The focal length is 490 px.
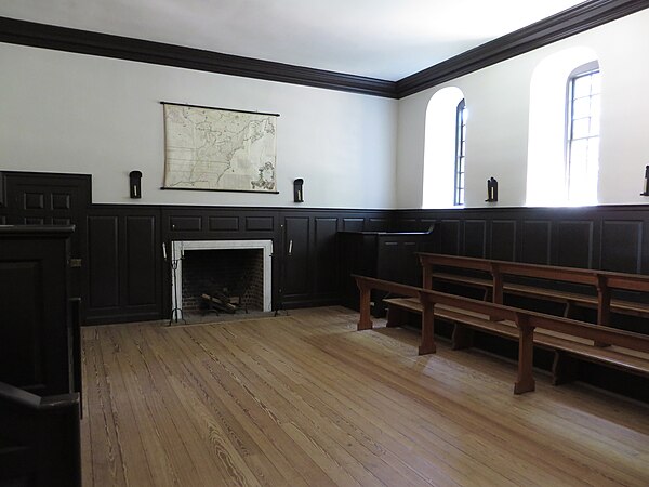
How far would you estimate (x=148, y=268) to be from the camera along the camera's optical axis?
5.78 m

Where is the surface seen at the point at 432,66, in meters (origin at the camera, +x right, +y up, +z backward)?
(1.39, 2.29, -6.40)

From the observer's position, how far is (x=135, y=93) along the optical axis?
222 inches

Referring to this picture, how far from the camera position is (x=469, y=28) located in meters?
5.15

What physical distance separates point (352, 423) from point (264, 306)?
11.6 feet

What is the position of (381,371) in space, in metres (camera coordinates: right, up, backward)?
(0.46, -1.04, -4.03)

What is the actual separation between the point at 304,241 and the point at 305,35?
258 cm

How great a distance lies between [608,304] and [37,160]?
5551mm

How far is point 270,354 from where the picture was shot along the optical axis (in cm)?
449

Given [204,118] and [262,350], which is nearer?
[262,350]

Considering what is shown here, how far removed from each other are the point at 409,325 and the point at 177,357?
2.60m

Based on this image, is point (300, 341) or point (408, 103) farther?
point (408, 103)

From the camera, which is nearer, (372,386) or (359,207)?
(372,386)

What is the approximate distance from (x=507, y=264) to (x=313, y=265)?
280 cm

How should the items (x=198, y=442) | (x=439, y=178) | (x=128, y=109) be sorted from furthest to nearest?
(x=439, y=178)
(x=128, y=109)
(x=198, y=442)

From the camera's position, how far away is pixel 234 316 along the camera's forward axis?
19.9ft

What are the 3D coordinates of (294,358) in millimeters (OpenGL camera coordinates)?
(-263, -1017, -4367)

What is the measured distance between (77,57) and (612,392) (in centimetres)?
595

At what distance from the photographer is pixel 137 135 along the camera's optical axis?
18.6 feet

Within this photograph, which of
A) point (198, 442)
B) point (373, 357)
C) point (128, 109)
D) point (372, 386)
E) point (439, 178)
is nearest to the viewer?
point (198, 442)

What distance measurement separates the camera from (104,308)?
18.3 feet

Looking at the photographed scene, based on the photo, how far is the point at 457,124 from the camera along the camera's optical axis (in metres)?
6.70

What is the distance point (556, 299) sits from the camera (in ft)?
14.5
